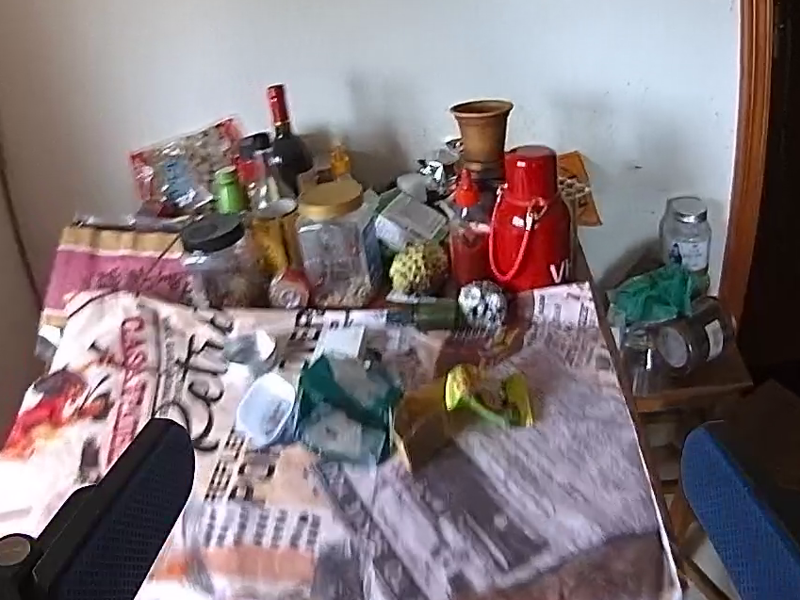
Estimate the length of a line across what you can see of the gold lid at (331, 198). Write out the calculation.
Actual size: about 8.4 cm
Edge pixels: (299, 207), (363, 191)
Size in the image = sqrt((363 - 299)^2 + (207 - 191)^2) = 66 px
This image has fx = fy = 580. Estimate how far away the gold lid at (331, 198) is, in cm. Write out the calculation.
Depth = focal length * actual size / size in the image = 580 * 8.4 / 66 = 73.8 cm
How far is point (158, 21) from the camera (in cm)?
87.5
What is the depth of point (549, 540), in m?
0.425
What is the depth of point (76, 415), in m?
0.607
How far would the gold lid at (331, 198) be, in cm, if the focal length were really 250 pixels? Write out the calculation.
Depth = focal length * actual size / size in the image = 250 * 8.4 / 66 = 31.8 cm
